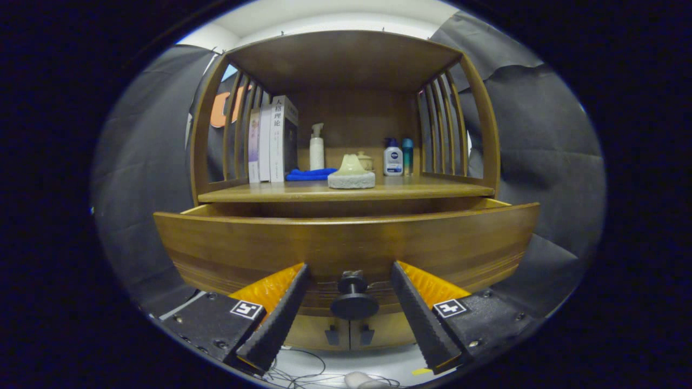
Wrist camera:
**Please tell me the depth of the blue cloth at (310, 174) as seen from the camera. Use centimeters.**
about 42.0 centimeters

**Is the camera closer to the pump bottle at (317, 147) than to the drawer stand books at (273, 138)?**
no

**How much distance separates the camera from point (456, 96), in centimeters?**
about 28.1 centimeters

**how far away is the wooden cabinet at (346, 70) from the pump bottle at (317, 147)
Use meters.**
about 0.293 meters

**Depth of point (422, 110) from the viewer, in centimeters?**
about 48.6 centimeters

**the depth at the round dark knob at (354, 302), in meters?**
about 0.099 meters

